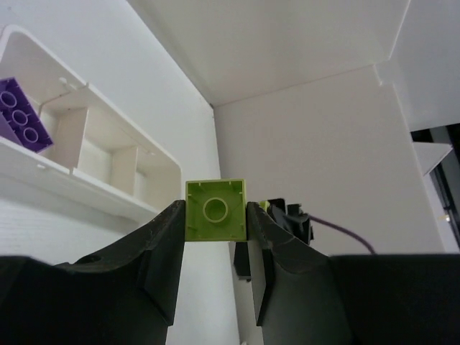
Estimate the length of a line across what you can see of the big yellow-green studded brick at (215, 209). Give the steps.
Real size ≈ 3.2 cm
Edges: (215, 180), (215, 240)
Size in pixels = 240 - 180 = 60 px
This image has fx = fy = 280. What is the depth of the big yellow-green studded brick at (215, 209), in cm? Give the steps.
Depth = focal length * real size / size in pixels = 280 * 3.2 / 60 = 14.9 cm
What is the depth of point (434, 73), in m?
0.940
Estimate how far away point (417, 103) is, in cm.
111.0
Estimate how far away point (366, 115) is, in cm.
80.3
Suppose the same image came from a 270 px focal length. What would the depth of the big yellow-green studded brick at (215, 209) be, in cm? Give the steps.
Depth = focal length * real size / size in pixels = 270 * 3.2 / 60 = 14.4 cm
